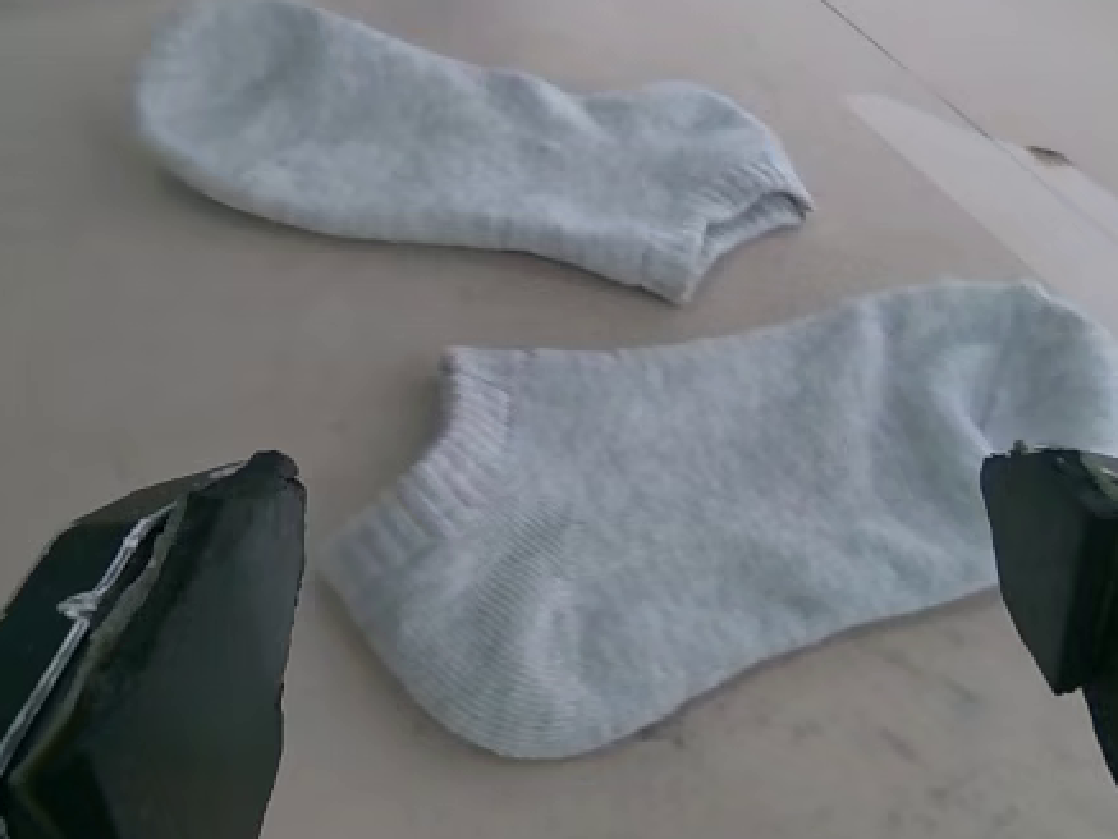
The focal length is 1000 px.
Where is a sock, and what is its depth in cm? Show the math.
Location: (313, 121)
Edges: (138, 79), (799, 221)
Size in the image = √((799 - 138)² + (221 - 79)²) = 676 px
Actual size ≈ 18.6 cm
Depth = focal length × actual size / size in the image = 1000 × 18.6 / 676 = 27.5 cm
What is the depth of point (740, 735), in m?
0.169
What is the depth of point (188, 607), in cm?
7.0
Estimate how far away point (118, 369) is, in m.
0.207
